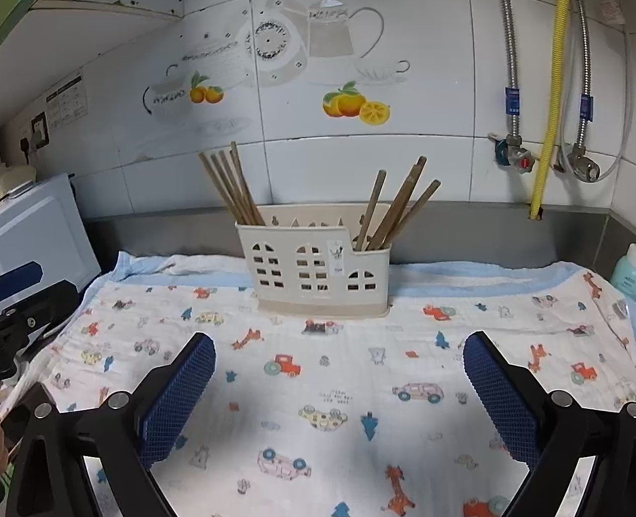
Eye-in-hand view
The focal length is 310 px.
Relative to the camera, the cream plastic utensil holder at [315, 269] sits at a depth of 390 millimeters.
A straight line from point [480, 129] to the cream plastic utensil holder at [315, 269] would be 327 millimeters long.
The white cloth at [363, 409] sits 297 millimeters from the camera.
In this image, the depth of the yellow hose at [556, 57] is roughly 261 millimeters.
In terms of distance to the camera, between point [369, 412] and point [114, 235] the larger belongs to point [114, 235].
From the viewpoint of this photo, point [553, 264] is 442 millimeters away.
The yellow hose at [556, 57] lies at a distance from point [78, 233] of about 903 millimeters.
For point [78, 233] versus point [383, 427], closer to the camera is point [383, 427].
